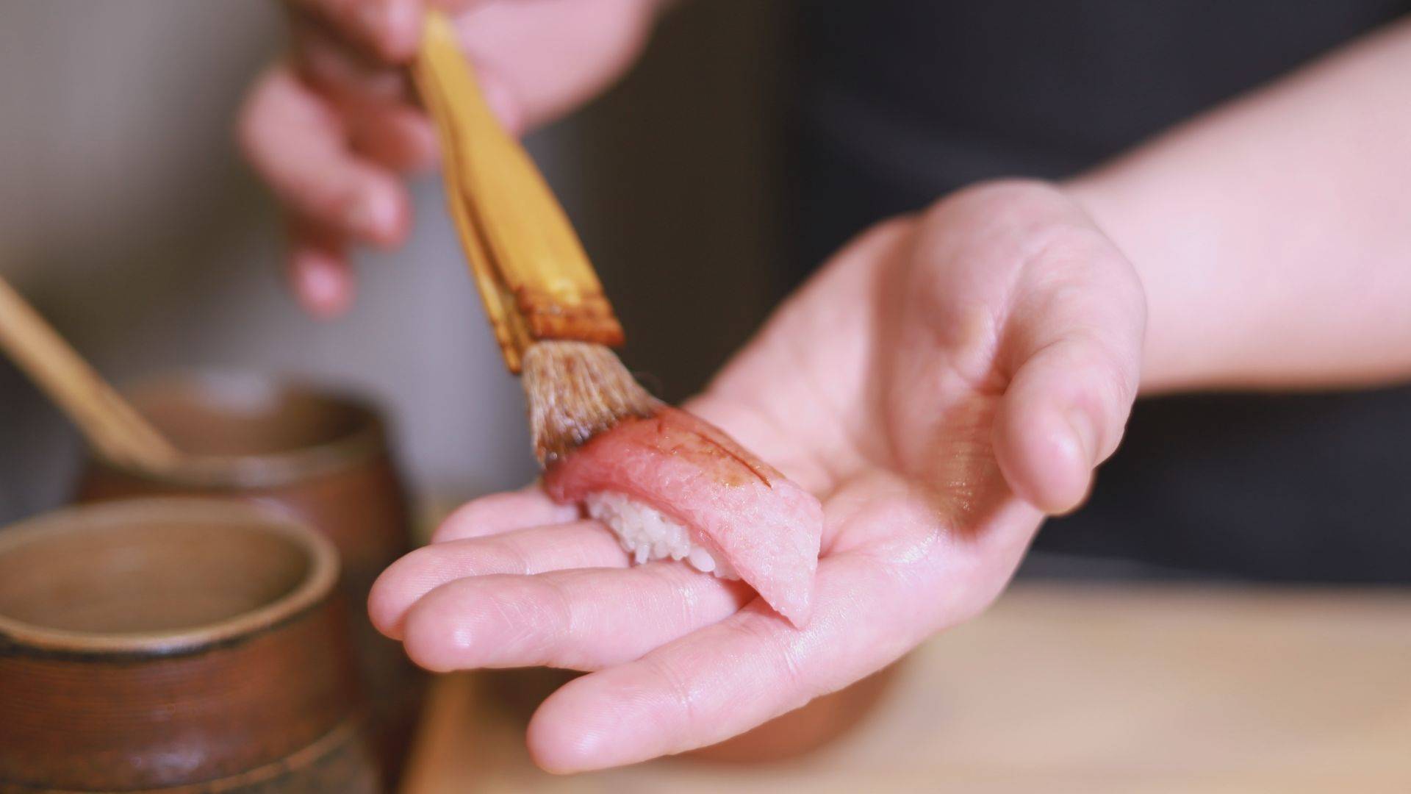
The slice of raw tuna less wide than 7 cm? yep
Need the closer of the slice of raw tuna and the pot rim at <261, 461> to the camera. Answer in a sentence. The nearer one is the slice of raw tuna.
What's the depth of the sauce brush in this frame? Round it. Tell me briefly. 40 cm from the camera.
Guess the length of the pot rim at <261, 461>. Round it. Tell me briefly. Approximately 9 cm.
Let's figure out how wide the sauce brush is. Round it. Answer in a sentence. It measures about 3 cm.
